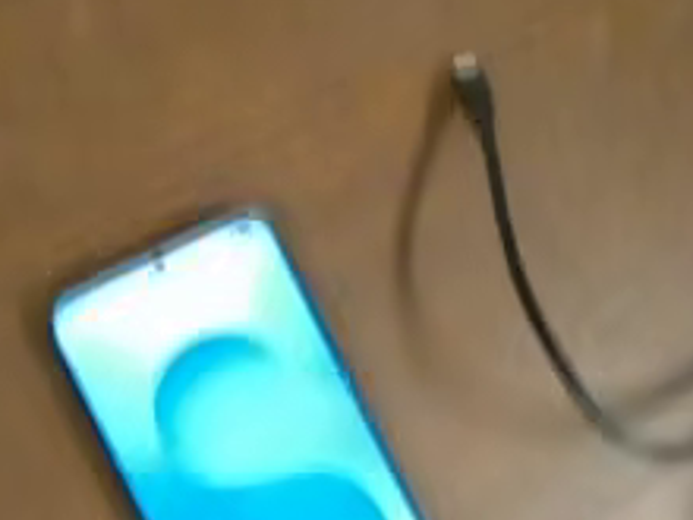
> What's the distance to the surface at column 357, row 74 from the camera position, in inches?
~13.5 inches.
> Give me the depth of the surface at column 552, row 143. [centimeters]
~36.0 centimeters.
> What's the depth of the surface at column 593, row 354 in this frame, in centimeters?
~35.2 centimeters.
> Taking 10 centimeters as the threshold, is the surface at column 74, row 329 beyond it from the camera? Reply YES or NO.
YES.
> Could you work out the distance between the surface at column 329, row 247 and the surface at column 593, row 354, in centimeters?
~10.0 centimeters.
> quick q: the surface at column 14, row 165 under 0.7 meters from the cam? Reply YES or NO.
YES.
